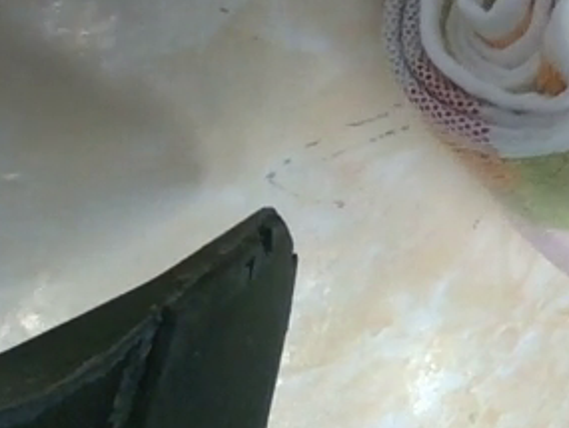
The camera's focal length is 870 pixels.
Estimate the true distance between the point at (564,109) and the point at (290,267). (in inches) about 2.1 inches
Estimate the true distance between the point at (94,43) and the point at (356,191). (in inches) about 2.7 inches
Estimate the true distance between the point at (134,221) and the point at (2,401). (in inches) about 3.3 inches
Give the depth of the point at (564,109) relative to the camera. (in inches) about 5.4 inches
